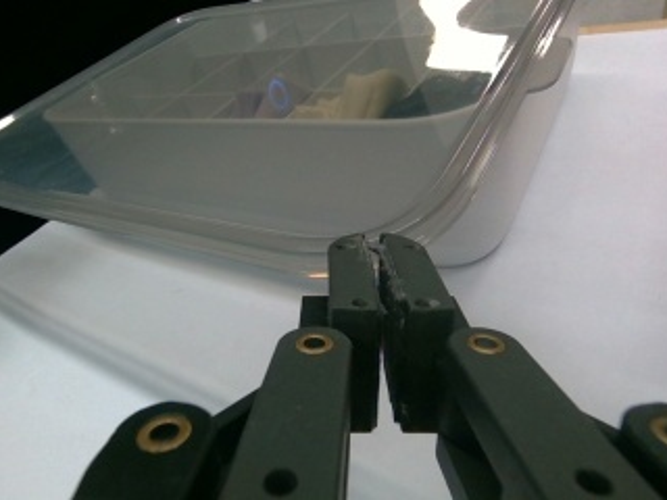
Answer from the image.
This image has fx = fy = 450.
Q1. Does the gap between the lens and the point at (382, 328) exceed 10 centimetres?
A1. No.

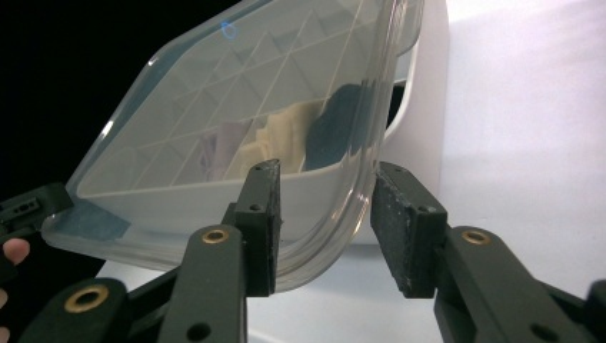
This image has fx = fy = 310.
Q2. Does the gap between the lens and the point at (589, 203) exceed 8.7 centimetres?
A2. Yes.

